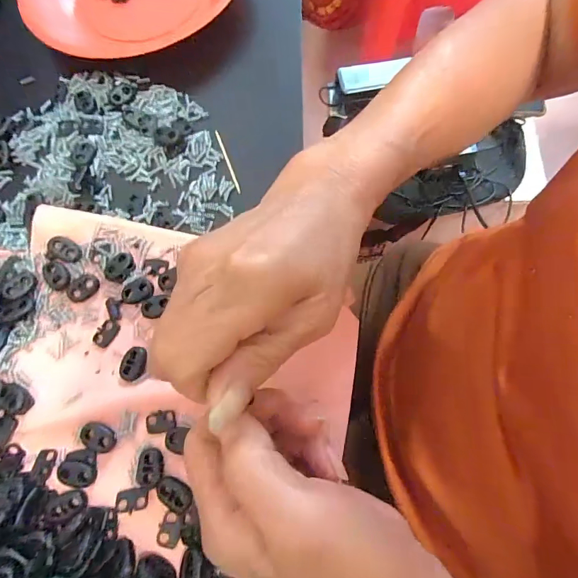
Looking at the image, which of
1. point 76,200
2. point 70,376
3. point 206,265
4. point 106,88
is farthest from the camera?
point 106,88

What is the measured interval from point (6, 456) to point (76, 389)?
0.053m

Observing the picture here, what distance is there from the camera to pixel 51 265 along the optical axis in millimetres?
269

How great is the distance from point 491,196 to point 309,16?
1110mm

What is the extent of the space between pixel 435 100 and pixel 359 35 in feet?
4.779

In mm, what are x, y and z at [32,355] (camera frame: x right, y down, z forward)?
(-165, 43, 254)

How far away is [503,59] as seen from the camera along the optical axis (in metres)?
0.243

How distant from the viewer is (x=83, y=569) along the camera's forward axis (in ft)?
0.688

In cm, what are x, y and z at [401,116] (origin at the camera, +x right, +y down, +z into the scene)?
(6.2, -9.5, 21.7)

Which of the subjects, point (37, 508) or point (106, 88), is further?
point (106, 88)

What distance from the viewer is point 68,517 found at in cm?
22.3

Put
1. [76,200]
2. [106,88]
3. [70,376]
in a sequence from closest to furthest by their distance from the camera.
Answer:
[70,376], [76,200], [106,88]

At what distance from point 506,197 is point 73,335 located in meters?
0.588

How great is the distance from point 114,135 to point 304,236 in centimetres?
23.2

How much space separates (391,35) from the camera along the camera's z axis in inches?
56.01

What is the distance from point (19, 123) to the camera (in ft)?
1.059

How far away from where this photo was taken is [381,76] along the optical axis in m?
0.621

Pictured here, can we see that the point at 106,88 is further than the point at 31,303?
Yes

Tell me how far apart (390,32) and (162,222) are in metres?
1.490

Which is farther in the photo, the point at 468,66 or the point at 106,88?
the point at 106,88

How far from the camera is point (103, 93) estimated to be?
1.059 ft

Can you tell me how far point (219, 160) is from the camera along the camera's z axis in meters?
0.300

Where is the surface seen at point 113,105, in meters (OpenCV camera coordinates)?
(-0.141, -0.147, 0.318)
